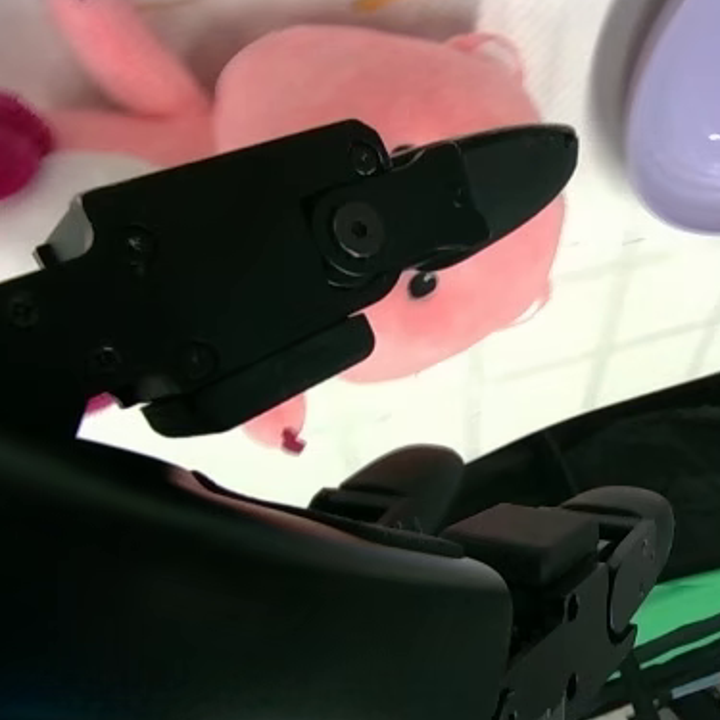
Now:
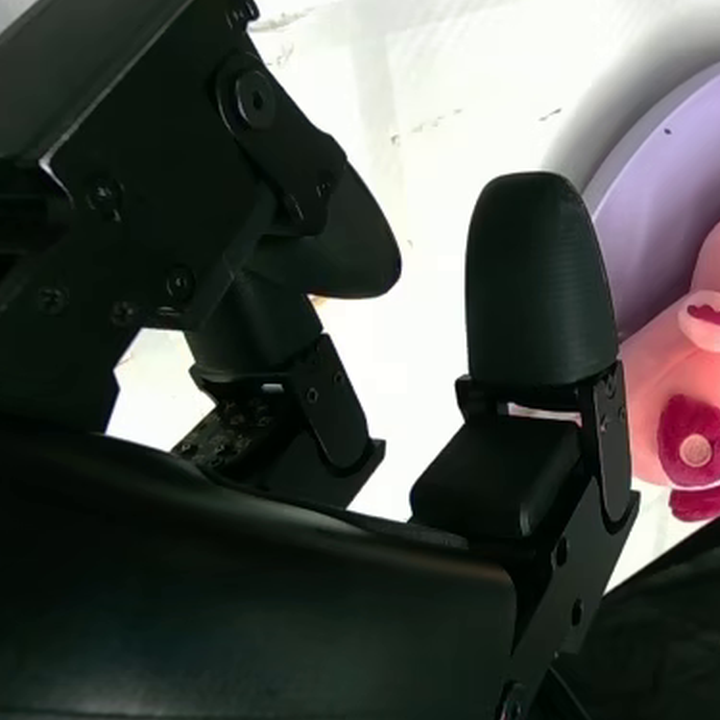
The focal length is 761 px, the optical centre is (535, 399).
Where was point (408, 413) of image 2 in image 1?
hidden
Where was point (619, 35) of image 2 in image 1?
out of view
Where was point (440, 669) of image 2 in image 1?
on the gripper
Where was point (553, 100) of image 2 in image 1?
out of view
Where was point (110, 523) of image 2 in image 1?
on the gripper
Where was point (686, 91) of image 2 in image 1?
out of view
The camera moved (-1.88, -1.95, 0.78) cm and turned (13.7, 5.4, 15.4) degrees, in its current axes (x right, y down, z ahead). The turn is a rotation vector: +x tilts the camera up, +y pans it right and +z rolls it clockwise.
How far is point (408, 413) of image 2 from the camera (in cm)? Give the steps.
Match in image 1: hidden, so can't triangulate
Depth by eye ≈ 31.2 cm
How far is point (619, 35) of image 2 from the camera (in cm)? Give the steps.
Match in image 1: out of view, so can't triangulate
Depth by eye ≈ 26.7 cm
